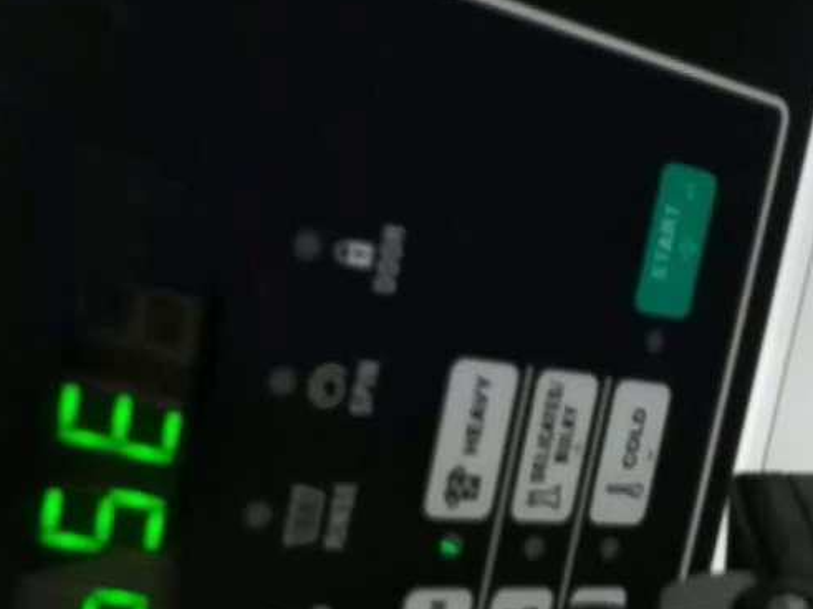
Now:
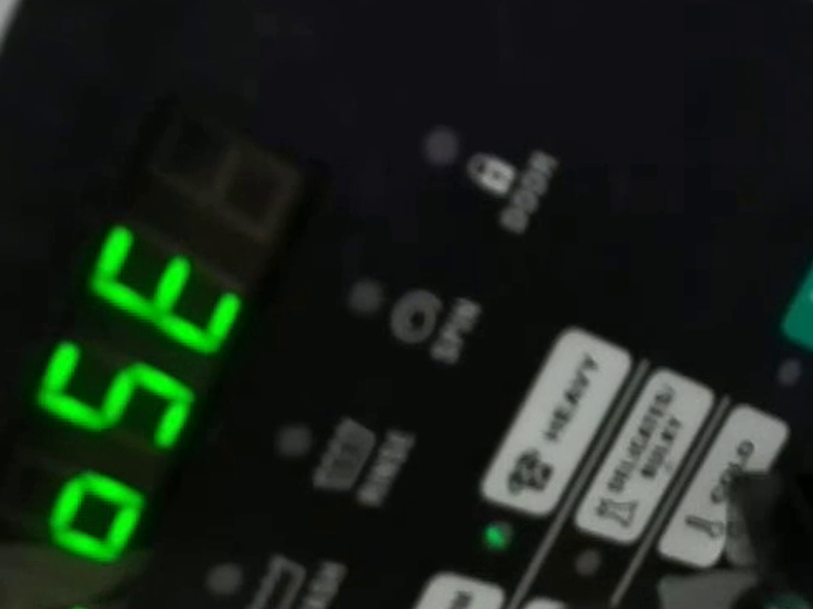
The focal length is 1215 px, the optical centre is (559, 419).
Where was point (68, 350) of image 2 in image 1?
[54, 493]
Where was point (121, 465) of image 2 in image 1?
[123, 575]
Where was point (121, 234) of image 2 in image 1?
[71, 388]
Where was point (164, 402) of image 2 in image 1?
[143, 514]
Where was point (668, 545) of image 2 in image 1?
[597, 514]
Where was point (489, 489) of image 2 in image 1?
[431, 508]
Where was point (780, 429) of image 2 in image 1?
[663, 391]
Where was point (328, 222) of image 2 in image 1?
[233, 331]
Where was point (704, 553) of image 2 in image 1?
[630, 513]
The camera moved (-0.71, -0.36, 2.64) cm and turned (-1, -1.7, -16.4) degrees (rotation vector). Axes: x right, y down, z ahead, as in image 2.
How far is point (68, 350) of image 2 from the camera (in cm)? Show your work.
Match in image 1: (54, 493)
Lens distortion: small
With the camera's turn undone = (54, 493) rotated by (1, 1.7, 16.4) degrees = (98, 333)
Parallax in x = 98 - 68 = 30 px
Pixels from centre = 98 - 559 = -461 px
Depth = (focal length * move right - pixels from centre * move ahead) / parallax = (1215 * (-0.71) - (-461) * 2.64) / 30 = (-862.65 - (-1217.04)) / 30 = 354.39 / 30 = 11.8 cm
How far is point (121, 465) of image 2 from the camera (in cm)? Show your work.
Match in image 1: (123, 575)
Lens distortion: small
With the camera's turn undone = (123, 575) rotated by (1, 1.7, 16.4) degrees = (140, 430)
Parallax in y = 430 - 465 = -35 px
Pixels from centre = 430 - 419 = 11 px
Depth = (focal length * move down - pixels from centre * move ahead) / parallax = (1215 * (-0.36) - 11 * 2.64) / (-35) = (-437.4 - 29.04) / (-35) = -466.44 / (-35) = 13.3 cm
